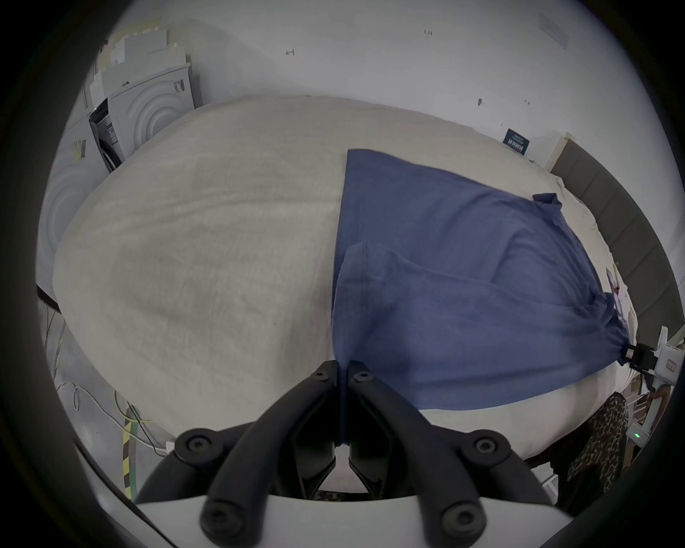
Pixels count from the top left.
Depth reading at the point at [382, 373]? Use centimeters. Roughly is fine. about 14 cm
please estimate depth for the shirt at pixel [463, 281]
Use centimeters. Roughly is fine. about 18 cm
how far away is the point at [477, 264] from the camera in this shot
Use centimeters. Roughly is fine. about 20 cm
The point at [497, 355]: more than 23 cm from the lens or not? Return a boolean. false
